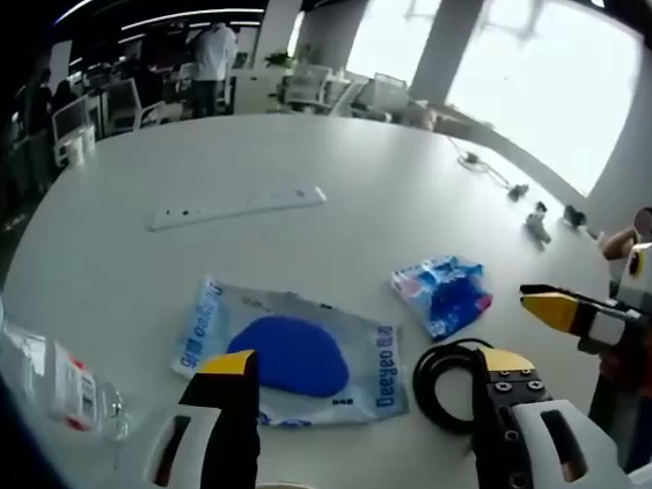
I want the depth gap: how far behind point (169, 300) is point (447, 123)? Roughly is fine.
1.59 metres.

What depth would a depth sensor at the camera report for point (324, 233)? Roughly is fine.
0.36 metres.

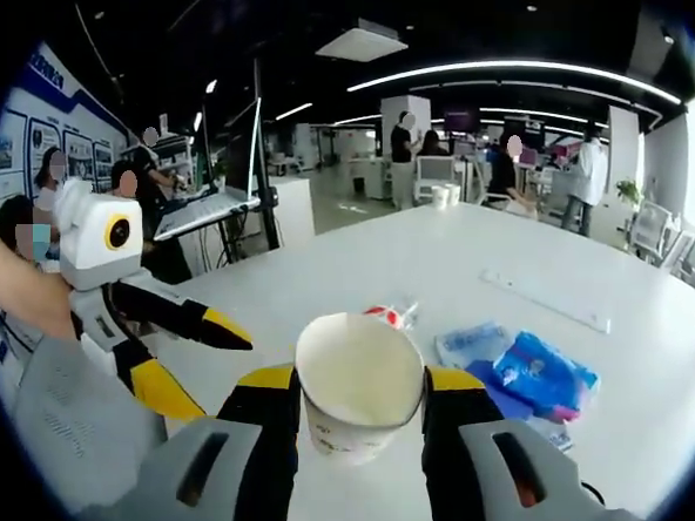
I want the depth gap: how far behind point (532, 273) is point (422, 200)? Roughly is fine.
2.33 metres.

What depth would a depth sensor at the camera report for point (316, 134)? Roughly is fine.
5.04 metres.

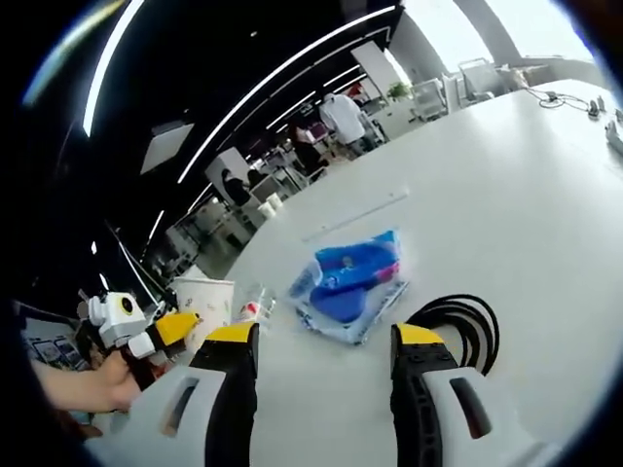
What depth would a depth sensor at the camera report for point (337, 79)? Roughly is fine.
4.43 metres.

